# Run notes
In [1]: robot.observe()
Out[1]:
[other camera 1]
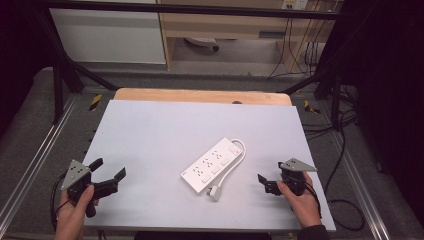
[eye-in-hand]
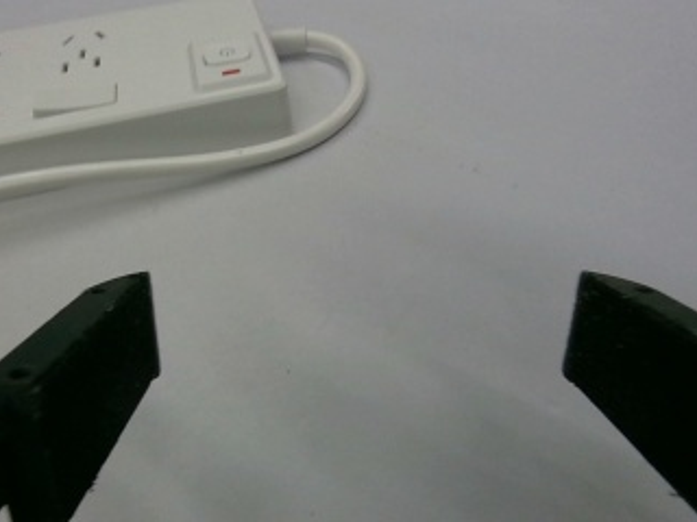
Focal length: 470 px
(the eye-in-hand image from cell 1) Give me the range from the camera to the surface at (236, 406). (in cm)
12.1 centimetres

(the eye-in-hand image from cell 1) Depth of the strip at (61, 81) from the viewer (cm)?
17.4 centimetres

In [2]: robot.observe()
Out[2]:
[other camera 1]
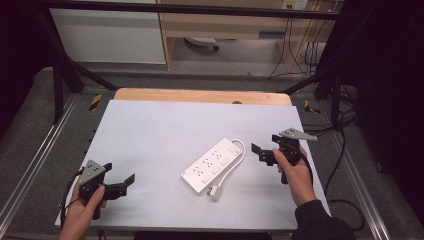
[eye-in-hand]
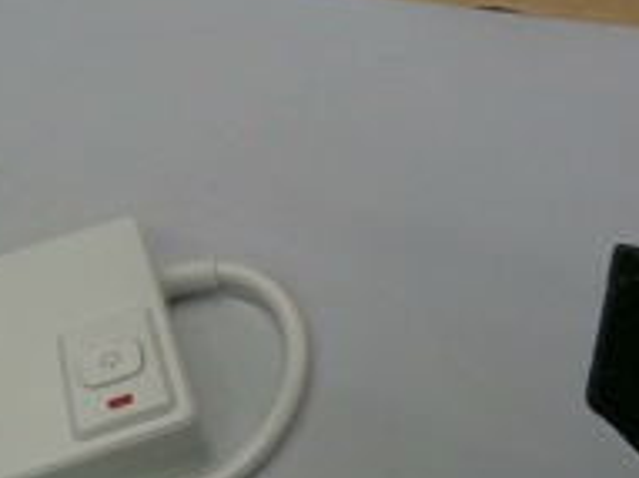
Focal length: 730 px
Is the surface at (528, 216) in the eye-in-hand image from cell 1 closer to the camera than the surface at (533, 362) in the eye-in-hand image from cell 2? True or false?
true

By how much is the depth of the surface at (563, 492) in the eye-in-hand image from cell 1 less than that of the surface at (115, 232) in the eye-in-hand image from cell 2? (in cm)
12.8 centimetres

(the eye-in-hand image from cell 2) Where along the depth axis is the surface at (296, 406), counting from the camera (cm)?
21.4 centimetres

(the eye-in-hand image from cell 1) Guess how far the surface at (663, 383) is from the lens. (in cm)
7.5 centimetres

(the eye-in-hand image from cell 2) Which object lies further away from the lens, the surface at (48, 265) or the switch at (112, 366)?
the surface at (48, 265)

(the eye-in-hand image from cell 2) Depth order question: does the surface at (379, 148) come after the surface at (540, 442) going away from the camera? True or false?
true

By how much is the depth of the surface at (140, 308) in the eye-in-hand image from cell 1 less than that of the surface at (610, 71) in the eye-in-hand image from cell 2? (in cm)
23.1 centimetres

